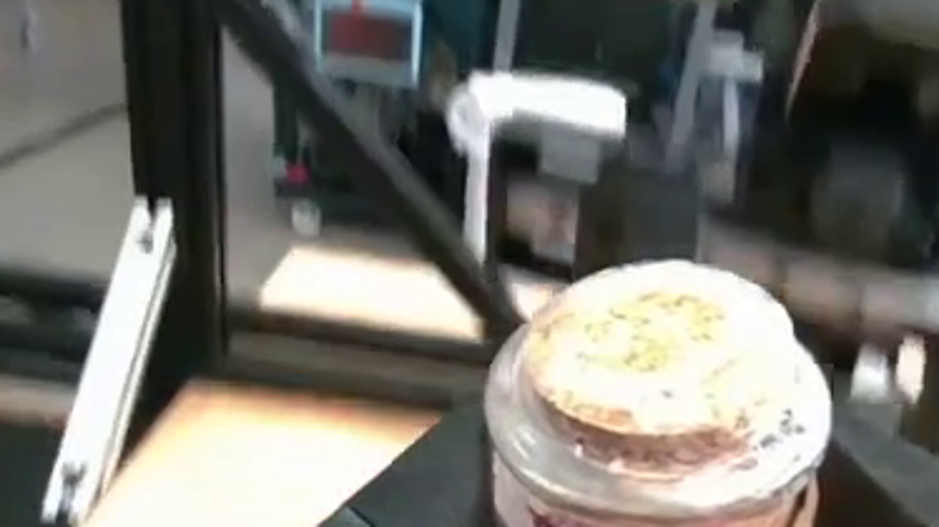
> Any idea how wide the cork lid is? In metres, please. Round it.
about 0.04 meters
> How far into the scene is the cork lid, counting from the camera? In metres, please. Round it.
about 0.09 meters
